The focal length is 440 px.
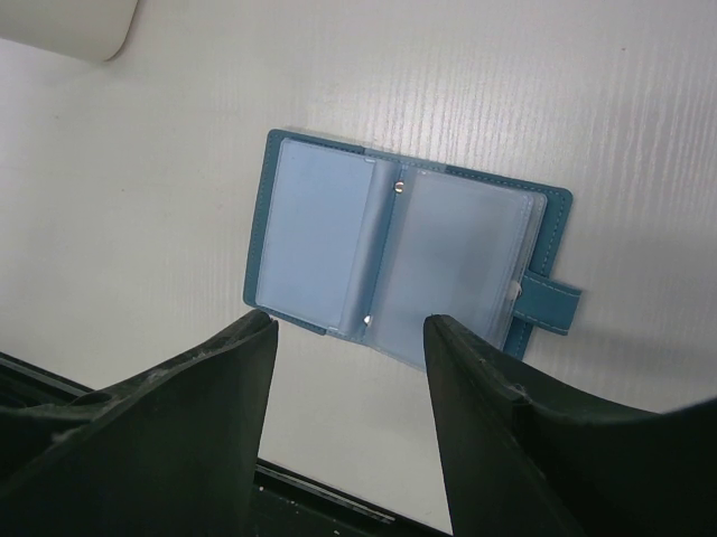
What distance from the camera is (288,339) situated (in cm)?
26.3

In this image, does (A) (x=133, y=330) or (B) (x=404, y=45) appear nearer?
(B) (x=404, y=45)

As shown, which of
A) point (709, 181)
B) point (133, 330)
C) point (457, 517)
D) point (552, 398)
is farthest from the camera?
point (133, 330)

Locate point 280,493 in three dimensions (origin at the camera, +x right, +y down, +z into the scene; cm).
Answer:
(-4.8, 14.7, 28.1)

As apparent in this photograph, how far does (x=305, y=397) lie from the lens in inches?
10.36

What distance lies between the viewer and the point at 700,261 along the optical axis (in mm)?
176

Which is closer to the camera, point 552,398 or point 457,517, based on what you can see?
point 552,398

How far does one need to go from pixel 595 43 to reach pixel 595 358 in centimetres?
13.6

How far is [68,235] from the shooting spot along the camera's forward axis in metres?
0.335

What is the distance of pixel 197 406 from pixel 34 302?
0.374 m

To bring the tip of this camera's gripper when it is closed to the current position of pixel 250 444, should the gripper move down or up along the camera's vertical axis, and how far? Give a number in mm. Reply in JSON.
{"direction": "down", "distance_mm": 28}

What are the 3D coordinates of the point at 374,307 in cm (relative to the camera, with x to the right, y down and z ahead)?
(1.0, 2.2, 22.9)

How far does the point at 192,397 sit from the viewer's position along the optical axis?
0.248ft

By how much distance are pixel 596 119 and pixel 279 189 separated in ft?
0.507

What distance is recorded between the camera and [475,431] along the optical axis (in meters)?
0.087

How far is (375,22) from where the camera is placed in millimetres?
218

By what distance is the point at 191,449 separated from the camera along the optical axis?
0.243ft

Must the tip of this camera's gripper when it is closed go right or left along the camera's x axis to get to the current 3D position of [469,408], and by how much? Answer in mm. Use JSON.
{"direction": "right", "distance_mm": 26}

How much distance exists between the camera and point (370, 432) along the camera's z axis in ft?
0.814

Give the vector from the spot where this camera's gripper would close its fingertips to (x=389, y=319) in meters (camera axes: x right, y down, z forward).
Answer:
(0.020, 0.009, 0.074)

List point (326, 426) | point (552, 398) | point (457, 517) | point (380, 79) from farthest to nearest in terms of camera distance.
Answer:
point (326, 426), point (380, 79), point (457, 517), point (552, 398)

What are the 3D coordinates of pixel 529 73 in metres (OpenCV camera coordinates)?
(0.077, -0.085, 0.193)

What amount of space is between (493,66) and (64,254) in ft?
1.090

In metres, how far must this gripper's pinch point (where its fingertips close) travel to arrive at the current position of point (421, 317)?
0.074

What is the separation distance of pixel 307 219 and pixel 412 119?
7.4 cm

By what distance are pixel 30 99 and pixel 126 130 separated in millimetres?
106

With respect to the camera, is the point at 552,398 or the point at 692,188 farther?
the point at 692,188
